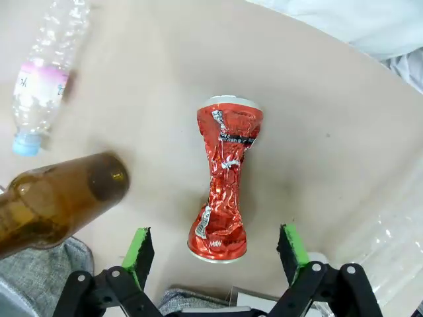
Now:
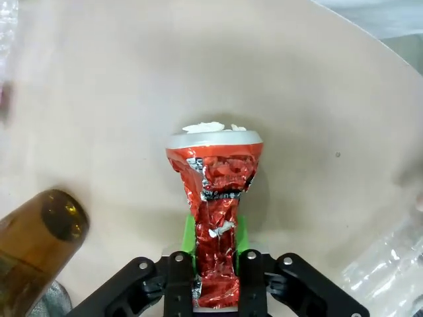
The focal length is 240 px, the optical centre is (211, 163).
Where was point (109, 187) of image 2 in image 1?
[151, 152]
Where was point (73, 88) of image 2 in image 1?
[132, 78]
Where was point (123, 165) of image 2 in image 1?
[164, 135]
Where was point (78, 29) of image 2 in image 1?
[138, 36]
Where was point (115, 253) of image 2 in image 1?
[147, 212]
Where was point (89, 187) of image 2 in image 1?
[135, 152]
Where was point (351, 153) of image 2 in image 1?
[339, 135]
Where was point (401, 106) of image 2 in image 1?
[380, 100]
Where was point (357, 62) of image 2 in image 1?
[340, 66]
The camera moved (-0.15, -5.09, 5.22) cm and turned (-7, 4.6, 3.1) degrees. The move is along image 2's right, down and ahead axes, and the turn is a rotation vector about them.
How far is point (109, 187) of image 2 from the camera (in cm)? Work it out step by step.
Same point in image 1: (151, 152)
Lens distortion: too large to triangulate
Depth ≈ 16.5 cm
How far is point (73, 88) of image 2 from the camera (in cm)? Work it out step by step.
Same point in image 1: (132, 78)
Lens distortion: too large to triangulate
Depth ≈ 14.5 cm
